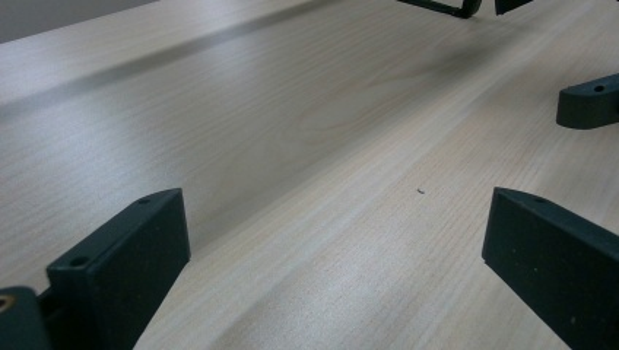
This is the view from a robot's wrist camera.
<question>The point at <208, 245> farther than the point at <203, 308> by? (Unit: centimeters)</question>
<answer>2.1</answer>
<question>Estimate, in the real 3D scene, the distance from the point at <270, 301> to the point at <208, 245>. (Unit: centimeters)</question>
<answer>4.1</answer>
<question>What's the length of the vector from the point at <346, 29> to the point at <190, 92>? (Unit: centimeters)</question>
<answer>17.2</answer>
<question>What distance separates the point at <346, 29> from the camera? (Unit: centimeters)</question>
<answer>32.0</answer>
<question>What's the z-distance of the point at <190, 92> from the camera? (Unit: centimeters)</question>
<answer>24.6</answer>
